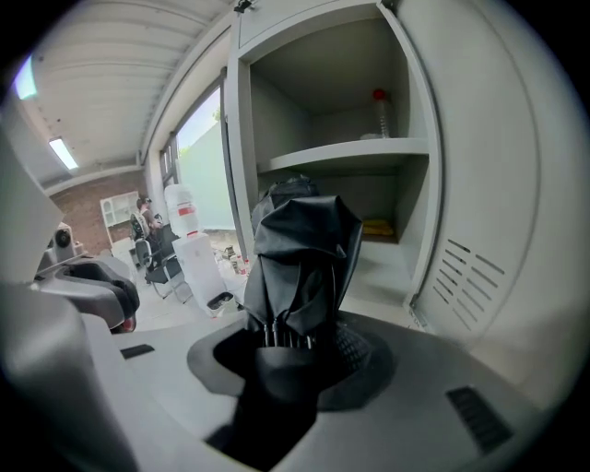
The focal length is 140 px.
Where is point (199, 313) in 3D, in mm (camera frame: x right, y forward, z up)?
(-1054, 1243, -849)

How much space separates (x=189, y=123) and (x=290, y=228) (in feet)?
8.902

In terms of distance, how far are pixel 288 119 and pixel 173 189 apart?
1.181 m

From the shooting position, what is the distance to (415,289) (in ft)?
0.419

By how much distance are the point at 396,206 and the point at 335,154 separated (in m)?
0.321

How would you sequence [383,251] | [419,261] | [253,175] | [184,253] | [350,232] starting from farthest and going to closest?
1. [184,253]
2. [383,251]
3. [253,175]
4. [419,261]
5. [350,232]

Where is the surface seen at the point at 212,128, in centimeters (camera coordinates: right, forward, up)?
(-95.8, 123.1, 125.4)

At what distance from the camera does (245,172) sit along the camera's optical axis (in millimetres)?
205

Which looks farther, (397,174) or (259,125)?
(397,174)

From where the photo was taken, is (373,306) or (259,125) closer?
(373,306)

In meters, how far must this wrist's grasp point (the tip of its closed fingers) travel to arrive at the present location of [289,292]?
0.043

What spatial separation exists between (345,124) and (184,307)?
2.157 metres

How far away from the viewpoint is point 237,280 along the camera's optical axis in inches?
49.73

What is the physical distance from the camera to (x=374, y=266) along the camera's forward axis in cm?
24.9

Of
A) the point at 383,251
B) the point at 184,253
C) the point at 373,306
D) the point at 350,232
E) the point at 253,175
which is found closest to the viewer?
the point at 350,232

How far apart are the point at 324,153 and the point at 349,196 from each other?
352mm

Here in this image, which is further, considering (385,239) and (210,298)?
(210,298)

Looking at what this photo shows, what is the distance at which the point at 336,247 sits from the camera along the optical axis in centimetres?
7.3

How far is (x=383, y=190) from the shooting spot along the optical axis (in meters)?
0.432

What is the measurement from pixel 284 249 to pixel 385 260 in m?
0.279

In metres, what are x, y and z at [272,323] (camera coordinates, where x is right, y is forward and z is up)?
(-0.012, 0.068, -0.047)

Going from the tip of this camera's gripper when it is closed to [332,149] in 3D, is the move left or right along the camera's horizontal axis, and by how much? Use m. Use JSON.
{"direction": "right", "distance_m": 0.061}

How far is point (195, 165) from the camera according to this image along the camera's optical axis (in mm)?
1564

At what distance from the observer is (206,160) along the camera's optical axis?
141.2cm

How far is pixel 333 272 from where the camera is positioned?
3.02 inches

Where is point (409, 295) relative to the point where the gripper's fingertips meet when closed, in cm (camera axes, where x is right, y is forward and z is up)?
(14.7, 2.8, -1.9)

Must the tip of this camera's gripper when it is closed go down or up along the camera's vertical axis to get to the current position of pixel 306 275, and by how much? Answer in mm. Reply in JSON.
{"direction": "up", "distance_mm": 32}
